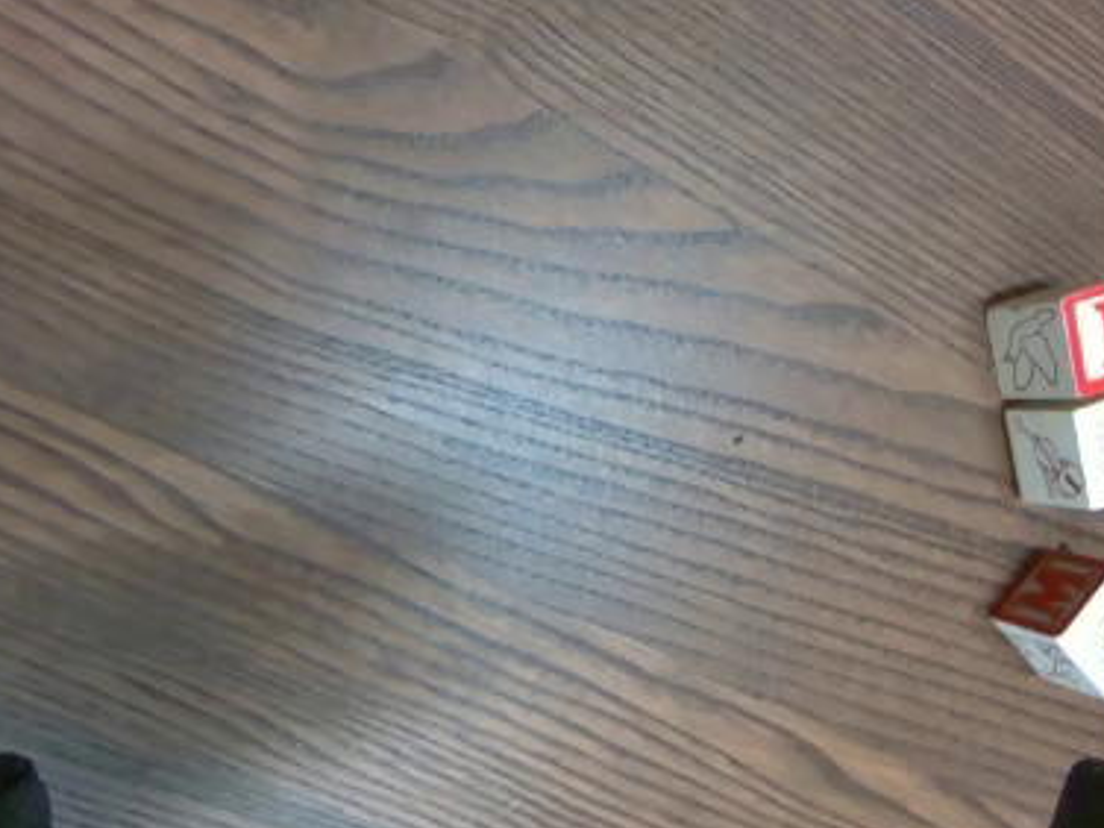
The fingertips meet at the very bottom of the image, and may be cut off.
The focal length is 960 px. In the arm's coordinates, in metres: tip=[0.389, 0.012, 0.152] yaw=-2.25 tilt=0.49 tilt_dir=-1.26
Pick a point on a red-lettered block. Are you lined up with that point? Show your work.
Red-lettered block: pixel (1076, 618)
Going straight down, the gripper lands at: (358, 572)
Offset right in the image ≈ 0.202 m
Offset up in the image ≈ -0.014 m
Image right, in the arm's axes = (cos(yaw), sin(yaw)) = (cos(-2.25), sin(-2.25)) = (-0.628, -0.778)
Image up, in the arm's axes = (-sin(yaw), cos(yaw)) = (0.778, -0.628)
Move = offset right × image right + offset up × image up = 0.202 × (-0.628, -0.778) + (-0.014) × (0.778, -0.628) = (-0.138, -0.148) m
Goal = tip + move = (0.389, 0.012) + (-0.138, -0.148) = (0.251, -0.136) m
Distance to move = √((-0.138)² + (-0.148)²) = 0.202 m
Lined up (within 0.02 m)? 0.202 ≥ 0.02, so no
